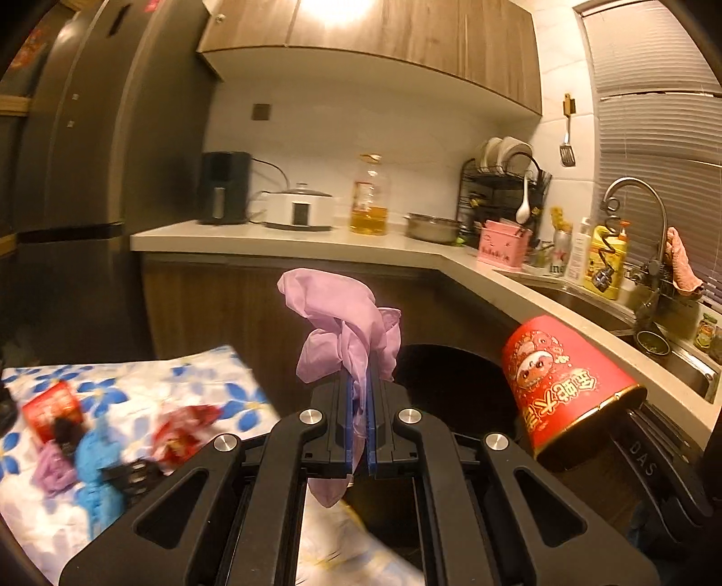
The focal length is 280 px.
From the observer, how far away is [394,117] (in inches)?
46.32

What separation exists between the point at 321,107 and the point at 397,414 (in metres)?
1.406

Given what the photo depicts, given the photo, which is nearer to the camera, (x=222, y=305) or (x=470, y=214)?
(x=222, y=305)

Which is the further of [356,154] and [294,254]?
[356,154]

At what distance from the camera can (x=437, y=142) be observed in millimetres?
1247

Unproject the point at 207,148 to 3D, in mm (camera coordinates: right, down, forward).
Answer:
(-737, -710, 1072)

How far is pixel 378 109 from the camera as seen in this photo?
1153 millimetres

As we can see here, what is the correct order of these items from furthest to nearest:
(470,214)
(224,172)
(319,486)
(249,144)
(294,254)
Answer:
(470,214) > (249,144) > (224,172) > (294,254) > (319,486)

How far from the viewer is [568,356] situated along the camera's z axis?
113mm

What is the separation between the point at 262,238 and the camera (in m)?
0.734

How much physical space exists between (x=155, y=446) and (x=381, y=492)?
277mm

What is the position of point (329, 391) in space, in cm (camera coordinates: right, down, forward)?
(-1.1, 3.5, 9.7)

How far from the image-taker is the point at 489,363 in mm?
387

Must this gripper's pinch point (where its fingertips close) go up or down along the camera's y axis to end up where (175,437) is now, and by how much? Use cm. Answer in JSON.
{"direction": "down", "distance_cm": 10.6}

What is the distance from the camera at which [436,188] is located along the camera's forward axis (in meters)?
1.327

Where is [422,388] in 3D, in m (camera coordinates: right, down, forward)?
(0.104, 0.154, 0.435)

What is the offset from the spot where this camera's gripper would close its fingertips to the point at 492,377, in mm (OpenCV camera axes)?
(204, 91, 250)

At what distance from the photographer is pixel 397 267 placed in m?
0.840

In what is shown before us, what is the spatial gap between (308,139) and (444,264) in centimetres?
89.0

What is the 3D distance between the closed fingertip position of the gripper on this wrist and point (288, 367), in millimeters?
821

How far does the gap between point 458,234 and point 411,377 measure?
3.075 feet

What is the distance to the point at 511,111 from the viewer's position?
98.8 cm

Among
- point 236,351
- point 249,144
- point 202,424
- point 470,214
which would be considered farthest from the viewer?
point 470,214

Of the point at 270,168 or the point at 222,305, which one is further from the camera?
the point at 270,168

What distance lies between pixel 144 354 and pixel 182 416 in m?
0.775

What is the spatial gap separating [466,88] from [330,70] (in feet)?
1.972

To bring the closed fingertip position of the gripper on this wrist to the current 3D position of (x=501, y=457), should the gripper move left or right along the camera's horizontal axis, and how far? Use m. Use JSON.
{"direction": "right", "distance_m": 0.037}
